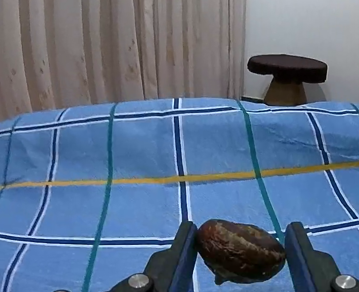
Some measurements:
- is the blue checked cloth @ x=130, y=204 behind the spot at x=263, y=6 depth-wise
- no
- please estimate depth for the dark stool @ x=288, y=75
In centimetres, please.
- It's about 183cm away.
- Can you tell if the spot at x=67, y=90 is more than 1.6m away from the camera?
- no
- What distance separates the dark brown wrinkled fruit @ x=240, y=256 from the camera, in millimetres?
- It's roughly 97mm from the lens.
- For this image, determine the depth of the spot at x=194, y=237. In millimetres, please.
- Looks like 109mm.
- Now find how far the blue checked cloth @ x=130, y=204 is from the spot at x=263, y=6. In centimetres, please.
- 246cm or so.
